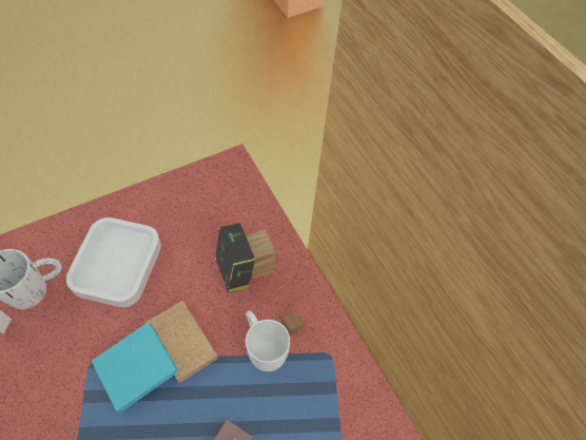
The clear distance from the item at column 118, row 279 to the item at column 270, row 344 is 20.8 cm.
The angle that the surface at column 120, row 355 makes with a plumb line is 80 deg.
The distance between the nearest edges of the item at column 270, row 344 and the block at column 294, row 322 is 1.6 cm.
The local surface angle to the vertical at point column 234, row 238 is 80 deg.
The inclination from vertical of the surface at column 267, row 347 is 90 deg.
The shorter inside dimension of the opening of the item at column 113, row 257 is 12.2 cm.
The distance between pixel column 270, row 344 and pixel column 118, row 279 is 31.4 cm.
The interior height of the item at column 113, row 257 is 1.9 cm.
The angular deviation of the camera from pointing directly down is 33 deg.
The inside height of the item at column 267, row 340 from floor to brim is 6.6 cm.
